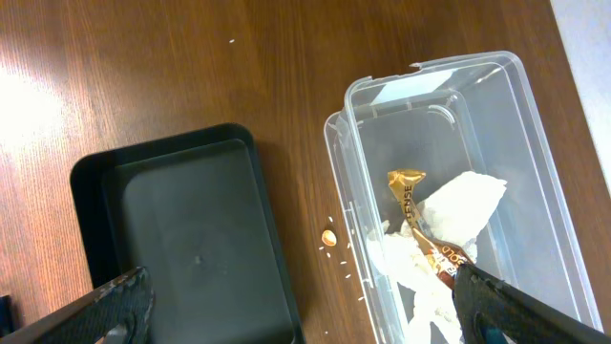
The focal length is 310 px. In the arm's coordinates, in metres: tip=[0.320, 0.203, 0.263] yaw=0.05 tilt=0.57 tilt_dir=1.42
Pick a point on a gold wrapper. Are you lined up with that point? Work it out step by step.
Gold wrapper: at (409, 203)
Where the gripper would land: (275, 226)
Error right in the picture ≈ 0.155 m
Error up in the picture ≈ 0.028 m
Picture right, in the arm's axes = (cos(yaw), sin(yaw)) = (cos(0.05), sin(0.05)) = (0.999, 0.050)
Picture up, in the arm's axes = (-sin(yaw), cos(yaw)) = (-0.050, 0.999)
Move = error right * picture right + error up * picture up = 0.155 * (0.999, 0.050) + 0.028 * (-0.050, 0.999) = (0.153, 0.036) m
Target = tip + move = (0.320, 0.203) + (0.153, 0.036) = (0.473, 0.239) m
Distance to move = sqrt(0.153^2 + 0.036^2) = 0.157 m
Lined up (within 0.02 m)? 0.157 >= 0.02, so no
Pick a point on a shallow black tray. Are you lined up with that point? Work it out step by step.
Shallow black tray: at (181, 248)
Where the gripper would land: (275, 226)
Error right in the picture ≈ -0.104 m
Error up in the picture ≈ -0.027 m
Picture right, in the arm's axes = (cos(yaw), sin(yaw)) = (cos(0.05), sin(0.05)) = (0.999, 0.050)
Picture up, in the arm's axes = (-sin(yaw), cos(yaw)) = (-0.050, 0.999)
Move = error right * picture right + error up * picture up = -0.104 * (0.999, 0.050) + (-0.027) * (-0.050, 0.999) = (-0.103, -0.032) m
Target = tip + move = (0.320, 0.203) + (-0.103, -0.032) = (0.217, 0.171) m
Distance to move = sqrt((-0.103)^2 + (-0.032)^2) = 0.108 m
Lined up (within 0.02 m)? 0.108 >= 0.02, so no
